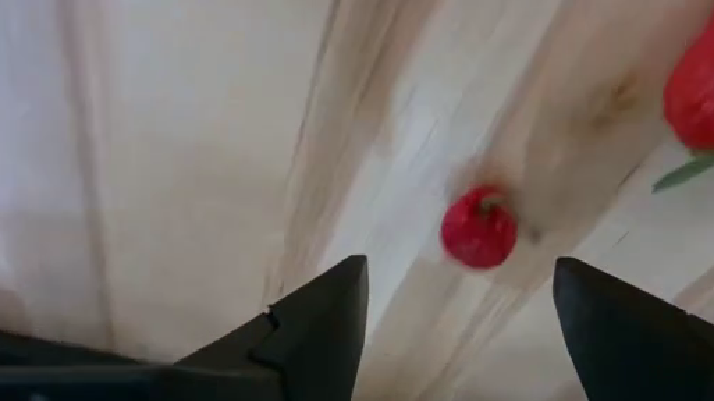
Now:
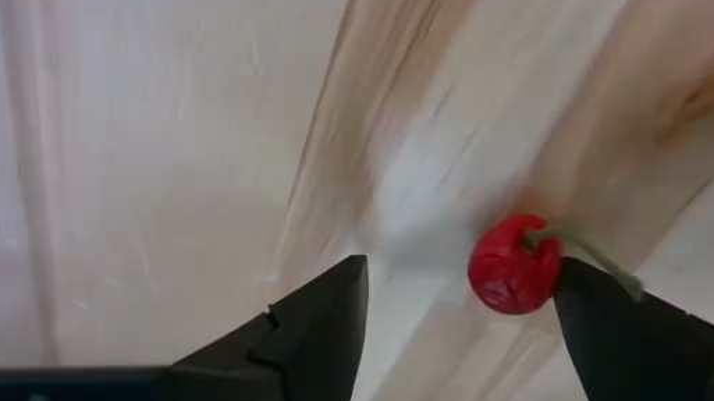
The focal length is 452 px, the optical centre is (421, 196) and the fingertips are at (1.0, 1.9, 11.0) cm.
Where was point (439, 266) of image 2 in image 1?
[417, 228]
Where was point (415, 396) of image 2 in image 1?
[406, 339]
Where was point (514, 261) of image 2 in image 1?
[475, 227]
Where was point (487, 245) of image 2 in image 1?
[453, 215]
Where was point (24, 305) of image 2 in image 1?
[81, 258]
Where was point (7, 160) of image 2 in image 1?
[68, 144]
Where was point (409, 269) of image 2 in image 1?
[393, 229]
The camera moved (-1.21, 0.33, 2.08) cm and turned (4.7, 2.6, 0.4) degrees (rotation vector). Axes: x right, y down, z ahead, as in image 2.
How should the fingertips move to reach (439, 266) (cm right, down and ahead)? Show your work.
Match in image 1: (417, 228)
Lens distortion: small
Corrected for the turn = (417, 228) rotated by (-4.7, -2.6, -0.4) degrees = (397, 266)
Parallax in x = 397 − 439 = -42 px
Pixels from centre = 397 − 421 = -24 px
Depth = (focal length × move right − pixels from centre × move ahead) ÷ parallax = (452 × (-1.21) − (-24) × 2.08) ÷ (-42) = (-546.92 − (-49.92)) ÷ (-42) = -497 ÷ (-42) = 11.8 cm
Right of the camera = (x − centre x) × depth ÷ focal length = (439 − 421) × 11.8 ÷ 452 = 0.5 cm
Down from the camera = (y − centre y) × depth ÷ focal length = (266 − 196) × 11.8 ÷ 452 = 1.8 cm
Offset = (right, down, depth) − fingertips = (0.5, 1.8, 11.8) − (1.0, 1.9, 11.0) = (-0.5, -0.1, 0.8) cm
Would closing now pinch that exact spot? maybe
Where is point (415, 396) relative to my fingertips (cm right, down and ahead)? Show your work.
Match in image 1: (406, 339)
Lens distortion: small
Corrected for the turn = (406, 339) rotated by (-4.7, -2.6, -0.4) degrees = (386, 382)
Parallax in x = 386 − 415 = -29 px
Pixels from centre = 386 − 421 = -35 px
Depth = (focal length × move right − pixels from centre × move ahead) ÷ parallax = (452 × (-1.21) − (-35) × 2.08) ÷ (-29) = (-546.92 − (-72.8)) ÷ (-29) = -474.12 ÷ (-29) = 16.3 cm
Right of the camera = (x − centre x) × depth ÷ focal length = (415 − 421) × 16.3 ÷ 452 = -0.2 cm
Down from the camera = (y − centre y) × depth ÷ focal length = (396 − 196) × 16.3 ÷ 452 = 7.2 cm
Offset = (right, down, depth) − fingertips = (-0.2, 7.2, 16.3) − (1.0, 1.9, 11.0) = (-1.2, 5.3, 5.3) cm
Would closing now pinch that exact spot? no
